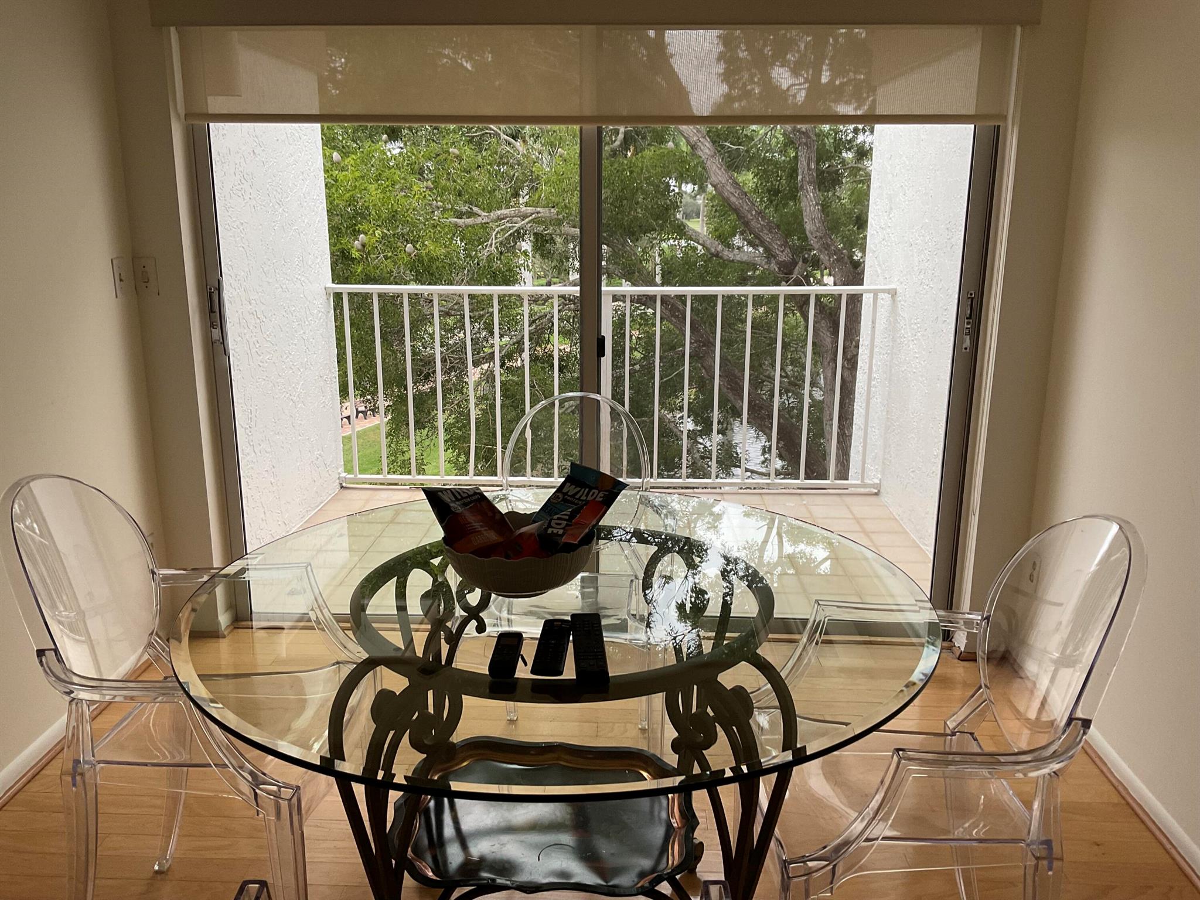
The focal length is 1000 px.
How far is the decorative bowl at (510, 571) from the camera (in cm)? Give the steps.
Endpoints: (446, 547), (564, 585)
True span ~ 22.9 cm
Apparent span = sqrt((564 - 446)**2 + (585 - 547)**2) = 124 px
Distance from the camera = focal length * true span / apparent span = 1000 * 22.9 / 124 = 184.7 cm
